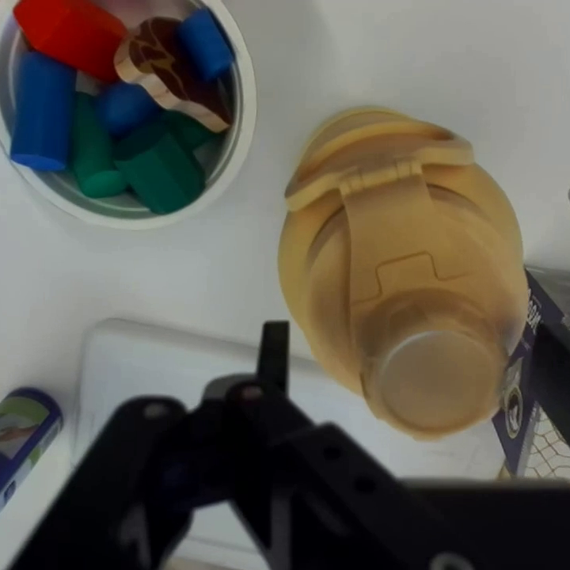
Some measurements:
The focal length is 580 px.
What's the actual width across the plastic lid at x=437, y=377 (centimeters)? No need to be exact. 3 centimeters.
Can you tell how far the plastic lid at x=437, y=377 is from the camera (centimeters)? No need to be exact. 14 centimeters.
